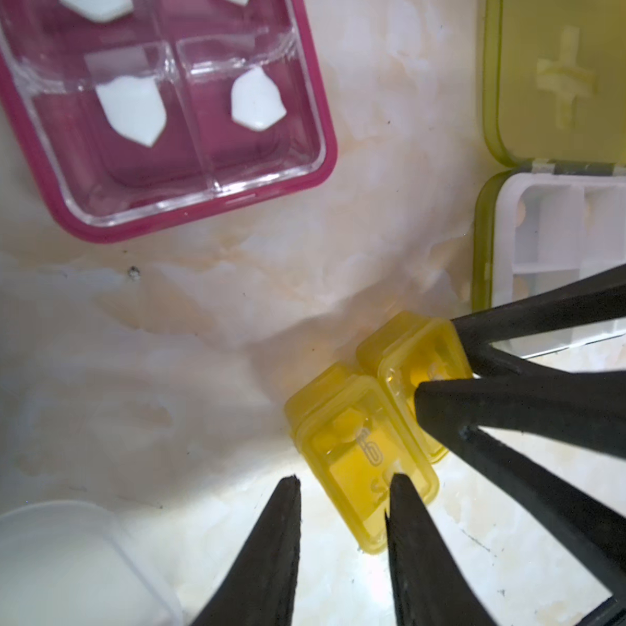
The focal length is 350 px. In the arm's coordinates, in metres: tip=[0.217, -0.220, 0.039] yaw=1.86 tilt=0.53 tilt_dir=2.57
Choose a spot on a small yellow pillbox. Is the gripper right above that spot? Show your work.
Small yellow pillbox: at (351, 433)
Spot straight below the gripper: (335, 496)
Offset right in the picture ≈ 0.006 m
Offset up in the picture ≈ 0.016 m
Picture right, in the arm's axes = (cos(yaw), sin(yaw)) = (cos(1.86), sin(1.86)) = (-0.285, 0.958)
Picture up, in the arm's axes = (-sin(yaw), cos(yaw)) = (-0.958, -0.285)
Move = offset right × picture right + offset up × picture up = 0.006 × (-0.285, 0.958) + 0.016 × (-0.958, -0.285) = (-0.017, 0.001) m
Target = tip + move = (0.217, -0.220) + (-0.017, 0.001) = (0.200, -0.219) m
Length of the move = √((-0.017)² + 0.001²) = 0.017 m
Lined up (within 0.02 m)? 0.017 < 0.02, so yes
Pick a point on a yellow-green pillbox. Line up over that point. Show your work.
Yellow-green pillbox: at (567, 254)
Spot straight below the gripper: (335, 496)
Offset right in the picture ≈ 0.106 m
Offset up in the picture ≈ 0.061 m
Picture right, in the arm's axes = (cos(yaw), sin(yaw)) = (cos(1.86), sin(1.86)) = (-0.285, 0.958)
Picture up, in the arm's axes = (-sin(yaw), cos(yaw)) = (-0.958, -0.285)
Move = offset right × picture right + offset up × picture up = 0.106 × (-0.285, 0.958) + 0.061 × (-0.958, -0.285) = (-0.089, 0.084) m
Target = tip + move = (0.217, -0.220) + (-0.089, 0.084) = (0.128, -0.136) m
Length of the move = √((-0.089)² + 0.084²) = 0.122 m
Lined up before moving (within 0.02 m)? 0.122 ≥ 0.02, so no
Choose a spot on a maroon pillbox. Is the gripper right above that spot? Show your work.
Maroon pillbox: at (160, 108)
Spot straight below the gripper: (335, 496)
Offset right in the picture ≈ -0.038 m
Offset up in the picture ≈ 0.095 m
Picture right, in the arm's axes = (cos(yaw), sin(yaw)) = (cos(1.86), sin(1.86)) = (-0.285, 0.958)
Picture up, in the arm's axes = (-sin(yaw), cos(yaw)) = (-0.958, -0.285)
Move = offset right × picture right + offset up × picture up = -0.038 × (-0.285, 0.958) + 0.095 × (-0.958, -0.285) = (-0.080, -0.063) m
Target = tip + move = (0.217, -0.220) + (-0.080, -0.063) = (0.137, -0.283) m
Length of the move = √((-0.080)² + (-0.063)²) = 0.102 m
Lined up (within 0.02 m)? 0.102 ≥ 0.02, so no
